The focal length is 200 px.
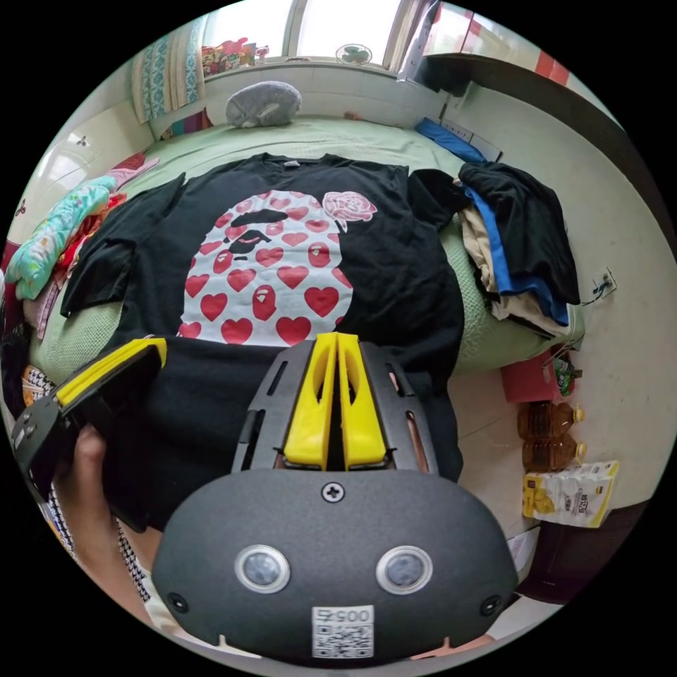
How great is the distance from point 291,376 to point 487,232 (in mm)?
305

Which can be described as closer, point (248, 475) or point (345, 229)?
point (248, 475)

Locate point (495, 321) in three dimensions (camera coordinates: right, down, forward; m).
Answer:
(0.236, -0.030, 0.242)

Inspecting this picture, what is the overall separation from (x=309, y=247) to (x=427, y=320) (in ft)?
0.55

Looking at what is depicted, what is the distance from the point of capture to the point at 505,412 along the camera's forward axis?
57.1cm

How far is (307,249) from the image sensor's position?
0.737 feet

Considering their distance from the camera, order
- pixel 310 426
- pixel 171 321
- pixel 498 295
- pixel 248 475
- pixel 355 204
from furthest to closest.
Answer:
pixel 355 204 > pixel 498 295 > pixel 171 321 > pixel 310 426 > pixel 248 475

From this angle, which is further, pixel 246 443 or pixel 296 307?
pixel 296 307

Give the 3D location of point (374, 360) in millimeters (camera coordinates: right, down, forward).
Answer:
(17, 9, 96)

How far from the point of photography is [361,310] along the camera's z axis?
20.7cm

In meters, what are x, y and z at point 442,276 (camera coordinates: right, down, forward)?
(0.131, -0.083, 0.223)

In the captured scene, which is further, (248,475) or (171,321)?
(171,321)

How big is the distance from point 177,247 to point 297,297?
0.22 meters

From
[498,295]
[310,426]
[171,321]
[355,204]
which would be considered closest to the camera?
[310,426]

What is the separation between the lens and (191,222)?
0.23m

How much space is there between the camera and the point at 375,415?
0.07 metres

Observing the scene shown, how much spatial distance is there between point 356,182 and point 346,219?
128mm

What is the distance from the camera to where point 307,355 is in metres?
0.10

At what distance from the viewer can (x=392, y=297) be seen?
0.702ft

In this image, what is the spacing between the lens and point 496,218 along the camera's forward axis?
0.19m

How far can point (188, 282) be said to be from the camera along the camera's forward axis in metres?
0.20

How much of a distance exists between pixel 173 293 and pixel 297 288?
167mm
